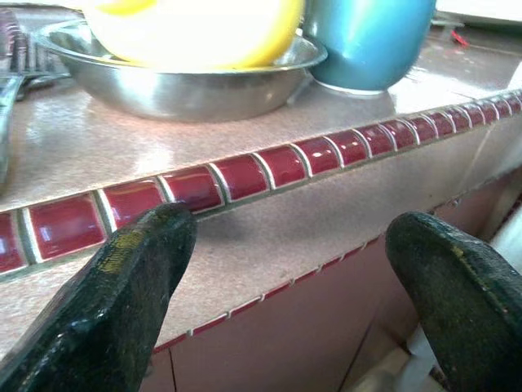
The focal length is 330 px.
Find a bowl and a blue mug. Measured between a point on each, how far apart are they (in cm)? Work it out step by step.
Bowl: at (229, 94), depth ≈ 14.7 cm
Blue mug: at (372, 38), depth ≈ 19.9 cm
Difference in the image plane ≈ 9.5 cm
Depth difference = 19.9 − 14.7 = 5.2 cm
Total distance = √(difference in the image plane² + depth difference²) = √(9.5² + 5.2²) = 10.8 cm
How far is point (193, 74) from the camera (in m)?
0.13
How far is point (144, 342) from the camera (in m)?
0.07
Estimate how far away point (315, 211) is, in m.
0.16
